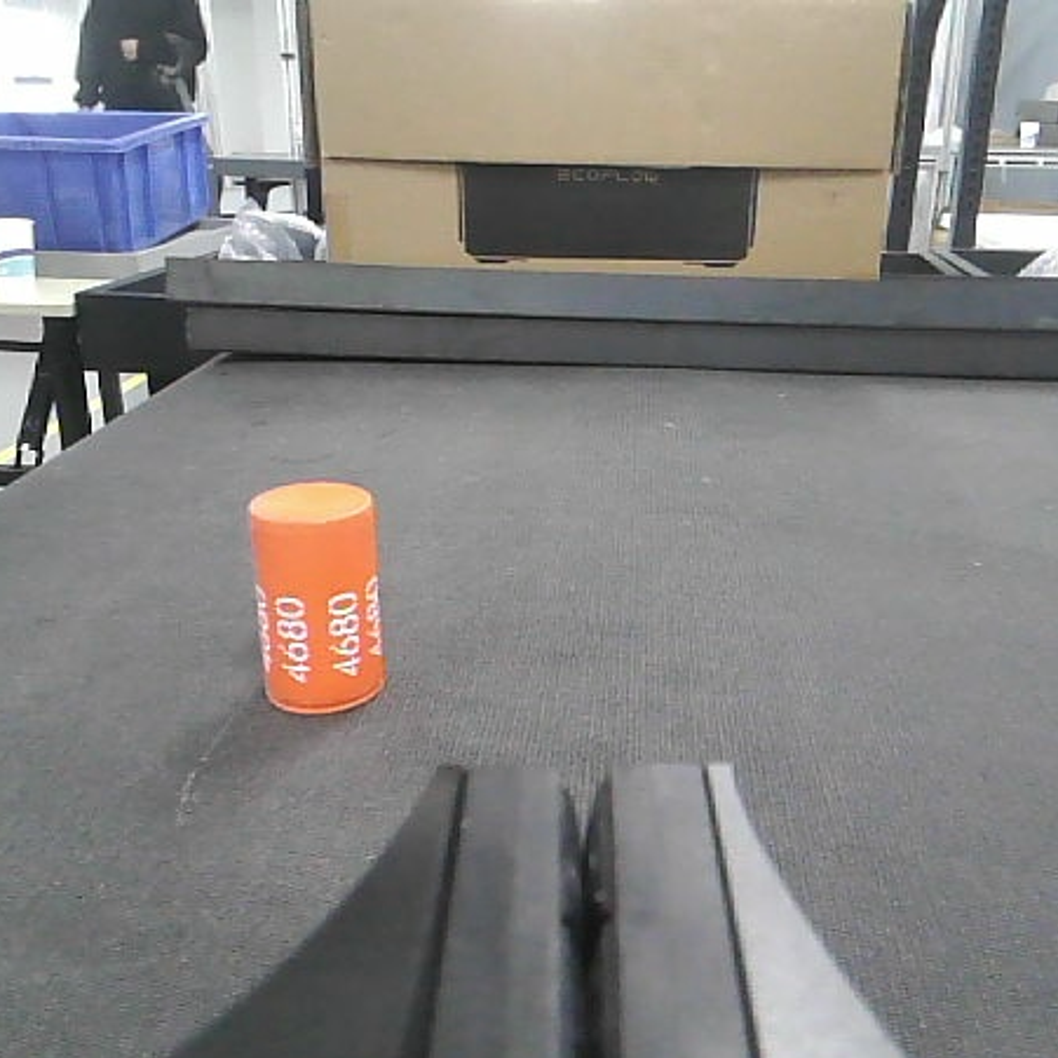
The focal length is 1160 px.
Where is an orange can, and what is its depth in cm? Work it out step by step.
Pixel: (317, 599)
Edge pixels: (310, 481), (325, 713)
Size in pixels = √((325 - 310)² + (713 - 481)²) = 232 px
True size ≈ 8.8 cm
Depth = focal length × true size / size in pixels = 1160 × 8.8 / 232 = 44.0 cm
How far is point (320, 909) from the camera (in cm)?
35.0
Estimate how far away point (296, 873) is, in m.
0.353
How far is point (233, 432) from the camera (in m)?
0.787
